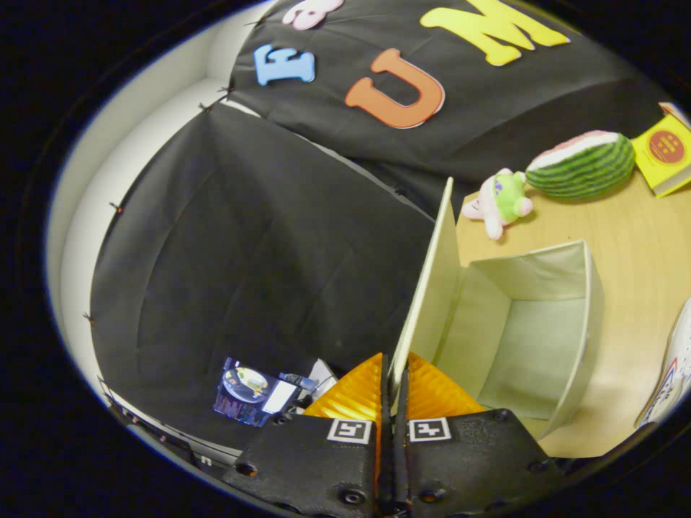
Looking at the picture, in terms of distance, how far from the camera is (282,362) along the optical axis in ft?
3.294

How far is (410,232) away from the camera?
3.264ft

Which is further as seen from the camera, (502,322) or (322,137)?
(322,137)

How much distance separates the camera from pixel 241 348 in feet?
3.031

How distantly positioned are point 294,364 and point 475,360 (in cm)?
95.0

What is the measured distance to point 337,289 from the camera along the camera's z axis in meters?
0.988

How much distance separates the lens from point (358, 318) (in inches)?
40.55

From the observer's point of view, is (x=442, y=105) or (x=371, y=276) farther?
(x=371, y=276)

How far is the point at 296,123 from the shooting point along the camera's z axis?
802 millimetres

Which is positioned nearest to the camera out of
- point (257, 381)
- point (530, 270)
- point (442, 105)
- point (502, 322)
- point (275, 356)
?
point (530, 270)

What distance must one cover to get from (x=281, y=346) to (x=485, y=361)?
907 millimetres

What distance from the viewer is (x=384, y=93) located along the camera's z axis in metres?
0.549

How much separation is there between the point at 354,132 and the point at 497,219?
61.9 centimetres

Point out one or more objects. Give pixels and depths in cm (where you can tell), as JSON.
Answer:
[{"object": "watermelon-shaped plush", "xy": [581, 165]}, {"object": "yellow book", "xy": [671, 152]}, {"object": "white shoe", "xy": [685, 349]}, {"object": "pale fabric storage box", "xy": [577, 338]}, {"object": "small blue packet", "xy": [253, 392], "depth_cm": 73.9}]

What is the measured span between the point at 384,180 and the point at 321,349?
93.4 centimetres

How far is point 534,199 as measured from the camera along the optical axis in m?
0.453

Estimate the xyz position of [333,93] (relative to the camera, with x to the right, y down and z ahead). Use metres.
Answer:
(-0.087, -0.668, 0.616)

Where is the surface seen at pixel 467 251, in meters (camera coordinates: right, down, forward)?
(0.364, -0.028, 0.630)
